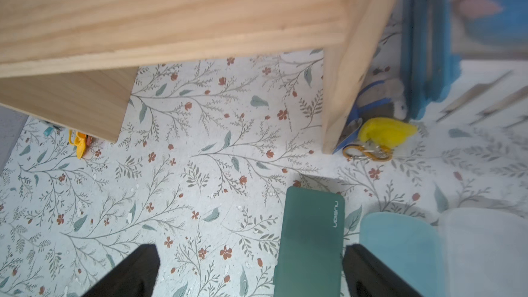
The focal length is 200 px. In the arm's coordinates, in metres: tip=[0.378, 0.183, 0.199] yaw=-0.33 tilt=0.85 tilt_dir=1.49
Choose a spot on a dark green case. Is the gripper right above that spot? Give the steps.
Dark green case: at (308, 252)
Spot straight below the gripper: (287, 236)
Gap right in the picture ~ 0.022 m
Gap up in the picture ~ -0.015 m
Picture right, in the arm's axes = (cos(yaw), sin(yaw)) = (cos(-0.33), sin(-0.33)) = (0.946, -0.324)
Picture up, in the arm's axes = (-sin(yaw), cos(yaw)) = (0.324, 0.946)
Move = gap right * picture right + gap up * picture up = 0.022 * (0.946, -0.324) + (-0.015) * (0.324, 0.946) = (0.016, -0.021) m
New position = tip + move = (0.378, 0.183) + (0.016, -0.021) = (0.394, 0.162) m
Distance to move = sqrt(0.016**2 + (-0.021)**2) = 0.026 m
Lined up (within 0.02 m)? 0.026 >= 0.02, so no
